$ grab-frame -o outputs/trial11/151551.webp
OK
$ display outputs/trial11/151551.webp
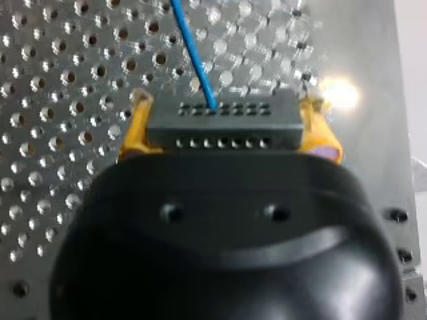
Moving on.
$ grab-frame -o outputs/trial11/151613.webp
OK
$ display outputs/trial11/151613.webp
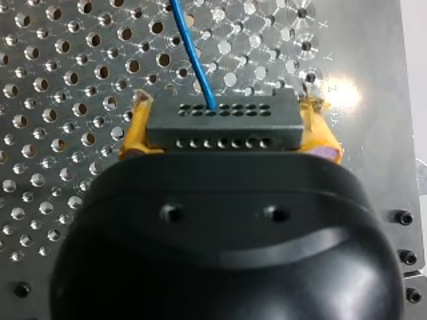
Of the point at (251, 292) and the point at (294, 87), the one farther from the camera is the point at (294, 87).
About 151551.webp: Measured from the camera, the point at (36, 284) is 285 millimetres away.
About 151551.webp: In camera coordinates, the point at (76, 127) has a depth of 264 millimetres.
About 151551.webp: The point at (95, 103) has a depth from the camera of 261 millimetres.
